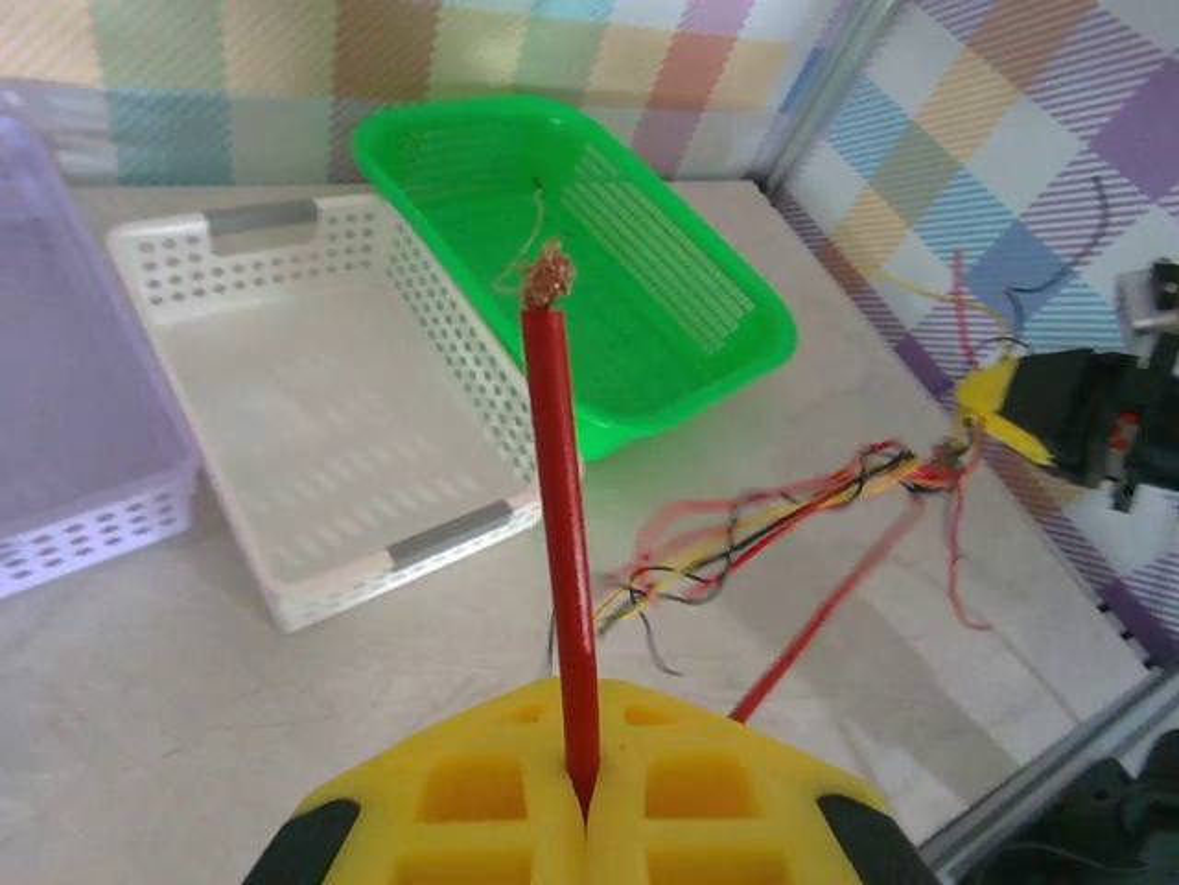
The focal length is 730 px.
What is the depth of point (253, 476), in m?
0.48
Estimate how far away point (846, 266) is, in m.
0.95
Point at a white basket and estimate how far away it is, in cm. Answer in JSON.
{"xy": [354, 401], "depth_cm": 54.7}
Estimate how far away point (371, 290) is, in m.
0.61
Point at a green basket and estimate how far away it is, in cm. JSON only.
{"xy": [677, 323], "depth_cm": 70.2}
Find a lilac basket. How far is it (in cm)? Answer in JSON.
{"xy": [96, 447], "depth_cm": 46.1}
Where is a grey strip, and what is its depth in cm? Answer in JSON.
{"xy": [415, 548], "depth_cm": 40.6}
